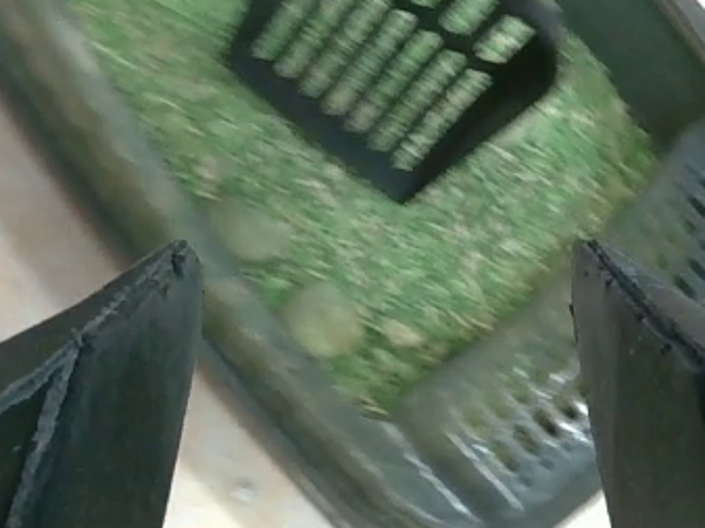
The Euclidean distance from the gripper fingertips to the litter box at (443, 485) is 156 mm.
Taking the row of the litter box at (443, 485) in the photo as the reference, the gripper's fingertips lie above it.
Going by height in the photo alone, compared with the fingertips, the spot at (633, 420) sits lower.
